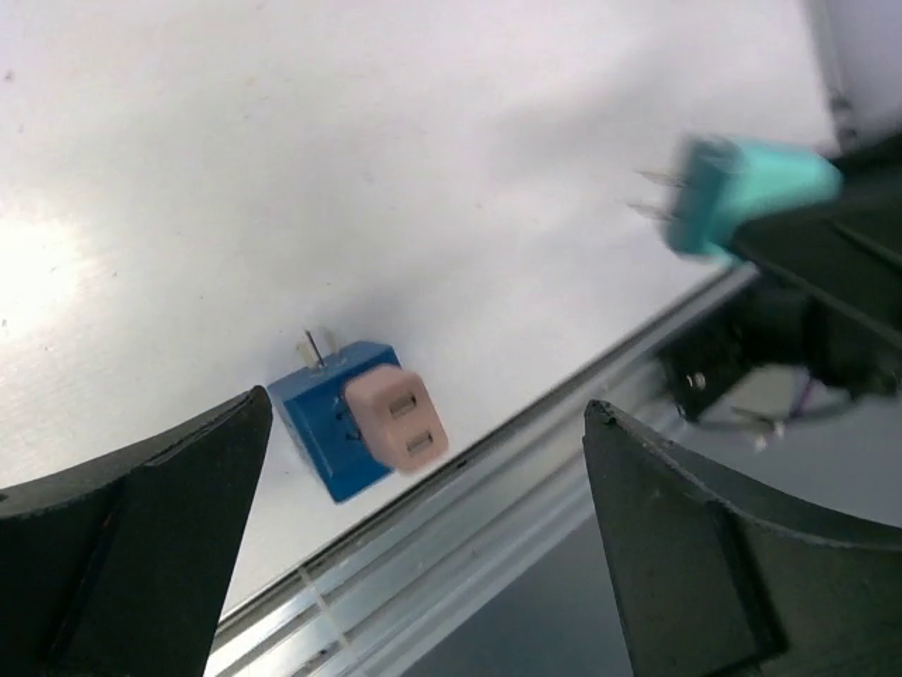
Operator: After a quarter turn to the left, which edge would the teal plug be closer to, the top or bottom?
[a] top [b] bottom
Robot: a
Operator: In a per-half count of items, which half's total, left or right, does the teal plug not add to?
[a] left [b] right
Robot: a
